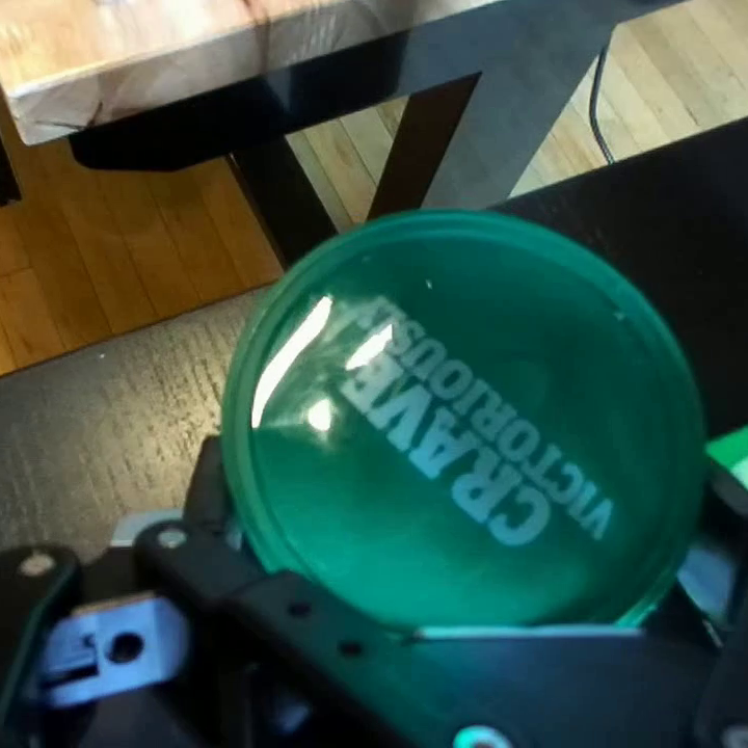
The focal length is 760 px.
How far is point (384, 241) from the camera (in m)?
0.156
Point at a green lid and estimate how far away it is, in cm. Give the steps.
Pixel: (463, 439)
Opposite edges: (222, 423), (700, 414)
Span in the image = √((700 - 222)² + (423 - 414)²) = 478 px
Physical span ≈ 8.9 cm
Depth = focal length · physical span / span in the image = 760 · 8.9 / 478 = 14.2 cm
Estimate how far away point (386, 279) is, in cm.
15.4
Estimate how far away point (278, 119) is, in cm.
38.2
